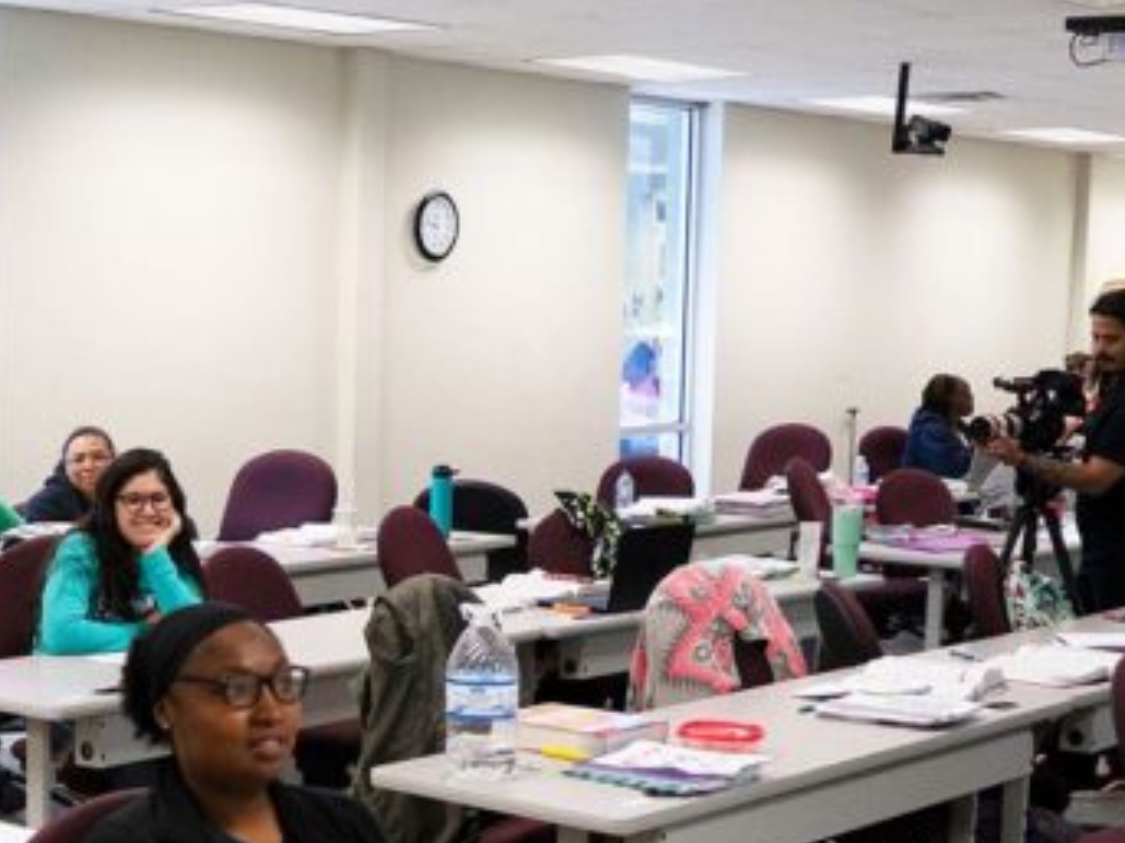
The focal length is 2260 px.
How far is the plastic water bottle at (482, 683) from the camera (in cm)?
460.9
